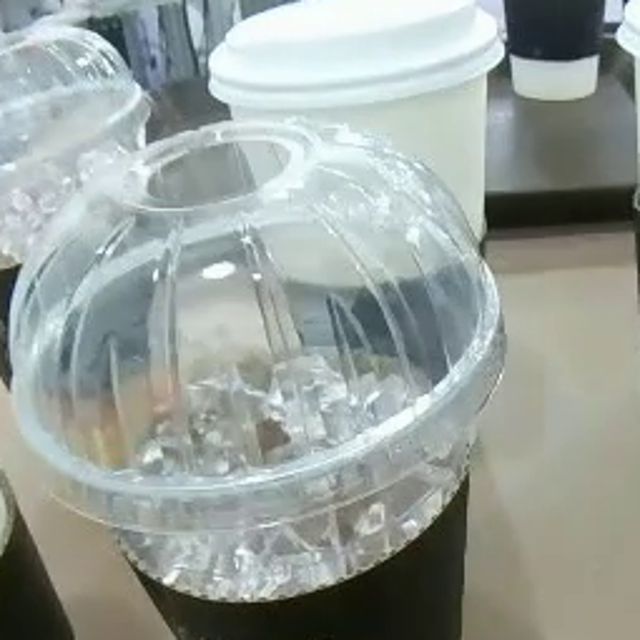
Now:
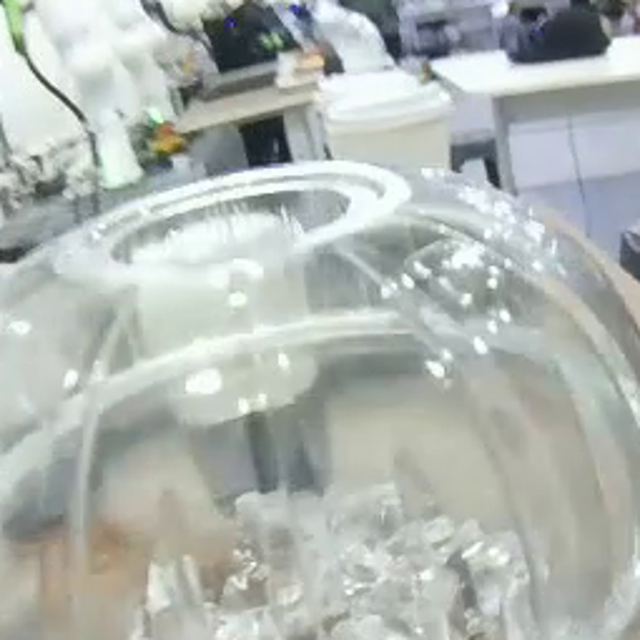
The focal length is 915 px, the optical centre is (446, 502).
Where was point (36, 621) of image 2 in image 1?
moved
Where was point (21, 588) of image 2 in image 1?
moved
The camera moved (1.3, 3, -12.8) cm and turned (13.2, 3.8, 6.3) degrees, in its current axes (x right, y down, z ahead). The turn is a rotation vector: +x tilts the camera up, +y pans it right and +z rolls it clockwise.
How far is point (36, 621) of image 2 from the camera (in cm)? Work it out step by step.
Same point in image 1: it moved, so can't triangulate
Estimated depth ≈ 9.4 cm
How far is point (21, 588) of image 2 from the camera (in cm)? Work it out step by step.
Same point in image 1: it moved, so can't triangulate
Estimated depth ≈ 9.4 cm
